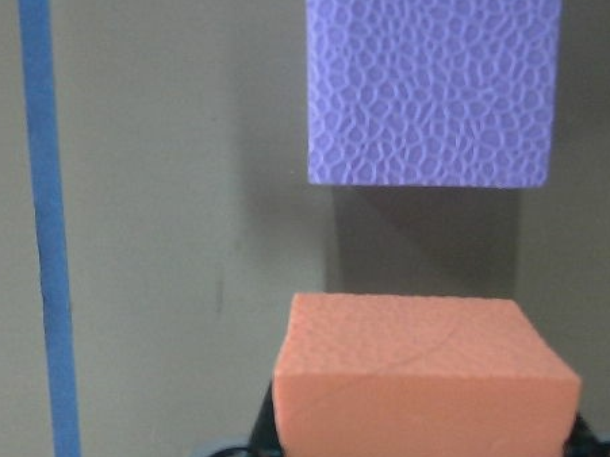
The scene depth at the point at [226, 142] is 0.22 m.
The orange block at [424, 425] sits 0.12 m from the camera.
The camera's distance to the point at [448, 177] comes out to 0.15 m.
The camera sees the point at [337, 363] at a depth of 0.12 m.
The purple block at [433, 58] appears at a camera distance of 0.14 m.
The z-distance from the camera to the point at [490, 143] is 0.15 m.
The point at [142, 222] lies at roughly 0.23 m from the camera.
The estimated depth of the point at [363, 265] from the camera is 0.22 m.
